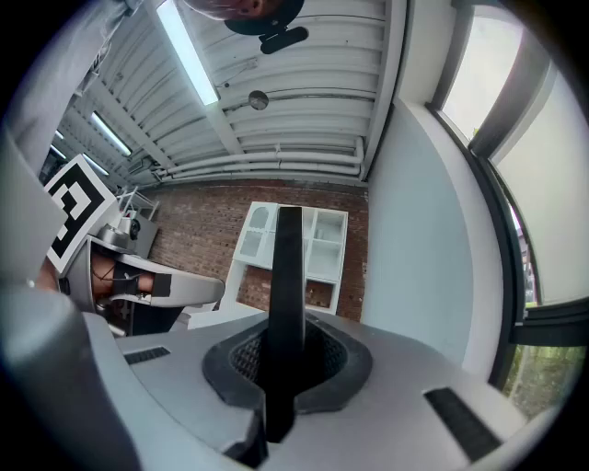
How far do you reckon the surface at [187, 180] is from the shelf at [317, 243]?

2.90 m.

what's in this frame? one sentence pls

A fisheye view past a grey gripper body with a black central bar, showing a room with a white cabinet against a brick wall, a ribbed white ceiling and windows on the right.

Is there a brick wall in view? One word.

Yes

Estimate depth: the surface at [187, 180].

2.29 m.

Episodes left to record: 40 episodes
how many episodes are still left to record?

There are 40 episodes left to record.

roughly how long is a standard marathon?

About 42.2 km

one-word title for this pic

Workshop

